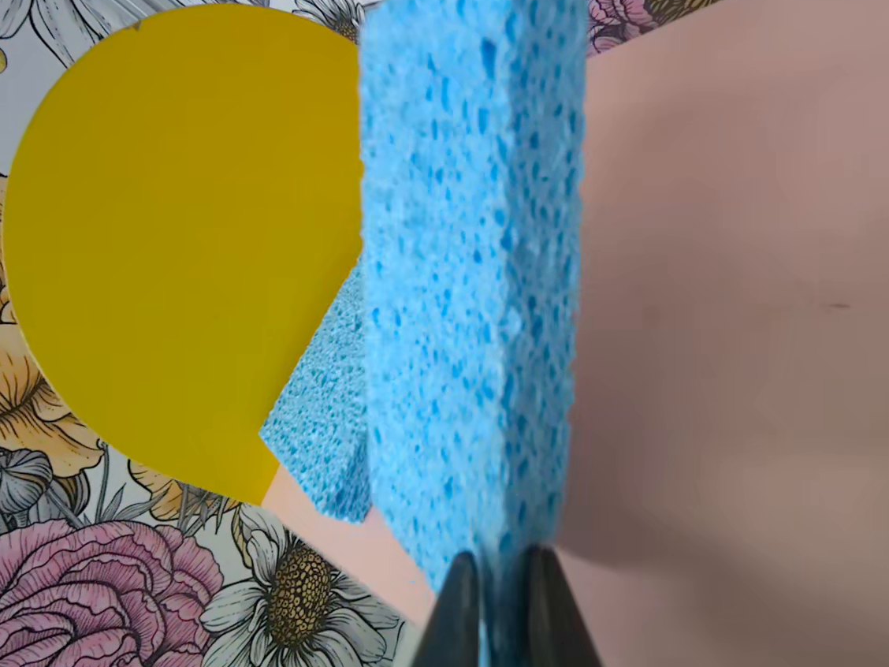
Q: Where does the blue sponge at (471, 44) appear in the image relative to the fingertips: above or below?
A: above
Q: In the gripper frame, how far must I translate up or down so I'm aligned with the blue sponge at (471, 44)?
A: up: 80 mm
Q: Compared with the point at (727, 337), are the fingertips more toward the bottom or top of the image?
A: bottom
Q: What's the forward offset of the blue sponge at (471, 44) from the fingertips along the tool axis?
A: 29 mm
